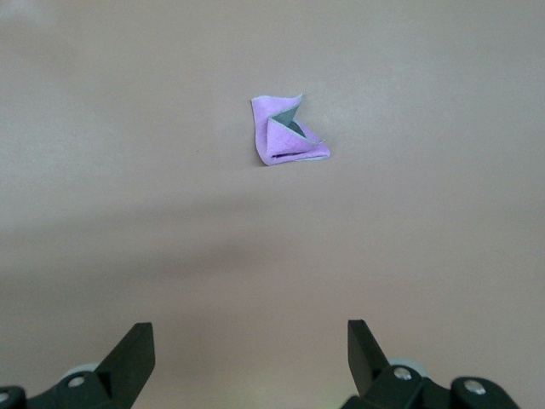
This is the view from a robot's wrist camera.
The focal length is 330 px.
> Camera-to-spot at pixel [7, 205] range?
The spot at pixel [7, 205] sits 0.615 metres from the camera.
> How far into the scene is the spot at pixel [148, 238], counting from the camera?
The photo places the spot at pixel [148, 238] at a depth of 0.627 metres.
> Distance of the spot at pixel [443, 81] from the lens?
Measured from the camera, the spot at pixel [443, 81] is 0.587 metres away.
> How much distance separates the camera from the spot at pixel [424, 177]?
The photo places the spot at pixel [424, 177] at a depth of 0.612 metres.
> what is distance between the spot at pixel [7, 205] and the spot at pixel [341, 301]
The spot at pixel [341, 301] lies at a distance from the spot at pixel [7, 205] of about 0.663 metres.
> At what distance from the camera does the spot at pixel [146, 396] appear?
The scene depth at the spot at pixel [146, 396] is 0.670 metres.
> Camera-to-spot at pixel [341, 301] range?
By my estimate, the spot at pixel [341, 301] is 0.648 metres from the camera.
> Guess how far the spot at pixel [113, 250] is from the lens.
Relative to the camera, the spot at pixel [113, 250] sits at a depth of 0.629 metres.
